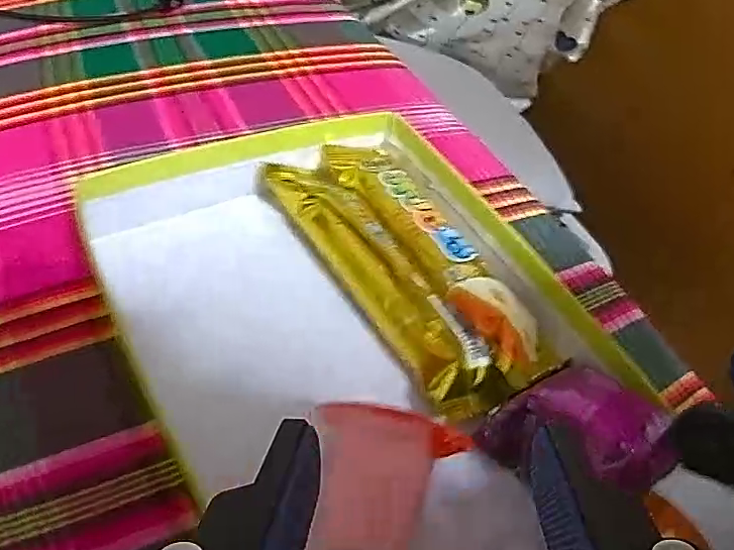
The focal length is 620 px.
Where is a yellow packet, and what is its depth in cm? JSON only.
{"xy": [449, 360], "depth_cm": 21.4}
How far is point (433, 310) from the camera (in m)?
0.226
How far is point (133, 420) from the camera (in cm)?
19.0
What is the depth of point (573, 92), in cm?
100.4
